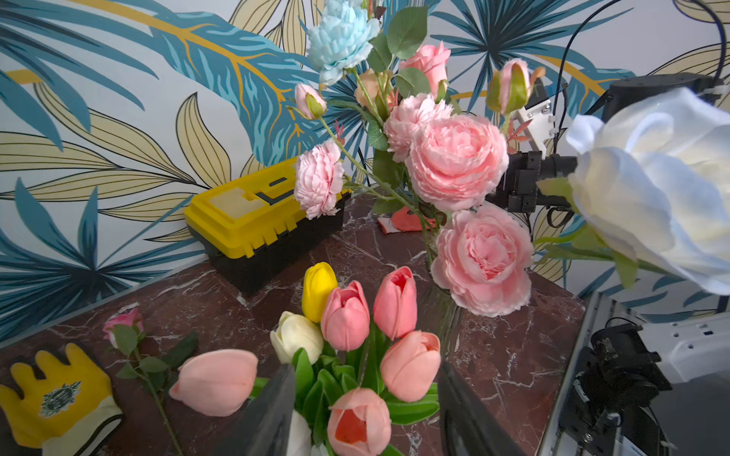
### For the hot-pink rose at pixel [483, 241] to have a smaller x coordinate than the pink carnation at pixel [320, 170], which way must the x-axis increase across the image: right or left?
left

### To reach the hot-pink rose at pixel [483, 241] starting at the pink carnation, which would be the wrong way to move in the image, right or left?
left

